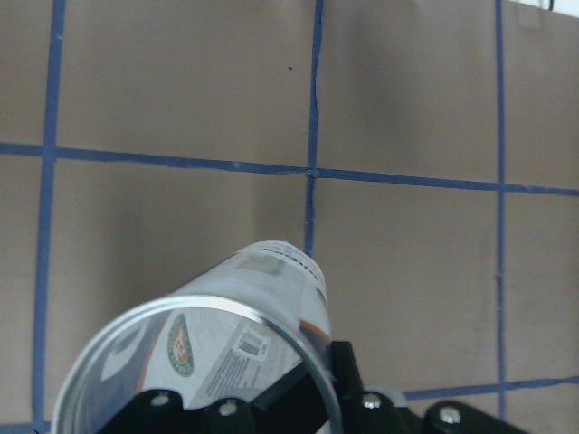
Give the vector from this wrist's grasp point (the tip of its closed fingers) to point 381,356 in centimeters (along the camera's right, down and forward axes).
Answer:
(8.4, 9.5, 29.5)

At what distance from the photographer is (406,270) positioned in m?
0.467

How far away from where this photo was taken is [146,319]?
0.185m

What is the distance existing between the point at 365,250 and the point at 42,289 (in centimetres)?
31.4

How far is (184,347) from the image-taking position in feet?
0.727

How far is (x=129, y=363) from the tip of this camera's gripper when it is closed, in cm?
8.1

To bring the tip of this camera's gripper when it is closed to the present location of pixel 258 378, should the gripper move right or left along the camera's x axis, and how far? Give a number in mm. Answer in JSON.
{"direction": "left", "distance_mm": 30}

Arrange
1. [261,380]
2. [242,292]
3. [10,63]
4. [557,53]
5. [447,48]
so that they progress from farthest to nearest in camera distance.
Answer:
[557,53] > [447,48] > [10,63] > [261,380] > [242,292]

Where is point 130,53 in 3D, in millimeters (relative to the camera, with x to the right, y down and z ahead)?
(-153, -153, 393)

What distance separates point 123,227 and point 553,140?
0.520 meters

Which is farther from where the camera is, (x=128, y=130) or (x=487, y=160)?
(x=487, y=160)

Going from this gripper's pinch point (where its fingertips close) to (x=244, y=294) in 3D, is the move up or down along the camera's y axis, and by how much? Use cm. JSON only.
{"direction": "up", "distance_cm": 2.8}

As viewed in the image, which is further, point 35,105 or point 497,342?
point 497,342

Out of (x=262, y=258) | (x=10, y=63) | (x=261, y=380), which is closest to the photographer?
(x=261, y=380)

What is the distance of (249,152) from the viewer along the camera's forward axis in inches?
16.62

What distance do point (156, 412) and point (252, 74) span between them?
372 mm

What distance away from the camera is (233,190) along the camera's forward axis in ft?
1.368

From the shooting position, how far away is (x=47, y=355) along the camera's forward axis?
14.46 inches

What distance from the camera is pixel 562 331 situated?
525 millimetres

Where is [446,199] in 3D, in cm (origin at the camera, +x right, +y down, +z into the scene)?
(17.7, -1.9, 48.5)

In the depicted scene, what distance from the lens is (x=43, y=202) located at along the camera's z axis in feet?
1.214

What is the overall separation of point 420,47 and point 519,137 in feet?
0.555

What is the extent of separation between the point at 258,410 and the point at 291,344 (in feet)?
0.094

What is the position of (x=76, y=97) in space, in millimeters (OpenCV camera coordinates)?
(-197, -108, 380)

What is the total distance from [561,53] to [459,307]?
0.357 metres

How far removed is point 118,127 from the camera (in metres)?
0.389

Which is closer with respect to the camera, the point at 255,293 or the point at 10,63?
the point at 255,293
